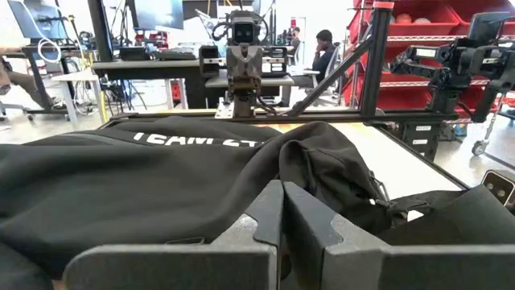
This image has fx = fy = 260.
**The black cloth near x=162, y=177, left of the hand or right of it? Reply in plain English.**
Relative to my fingers, the black cloth near x=162, y=177 is on my left.

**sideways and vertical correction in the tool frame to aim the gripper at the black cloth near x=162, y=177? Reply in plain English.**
The alignment correction needed for the black cloth near x=162, y=177 in the gripper's own frame is 0.124m left and 0.081m down.

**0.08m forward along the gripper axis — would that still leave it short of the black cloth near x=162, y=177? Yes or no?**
yes

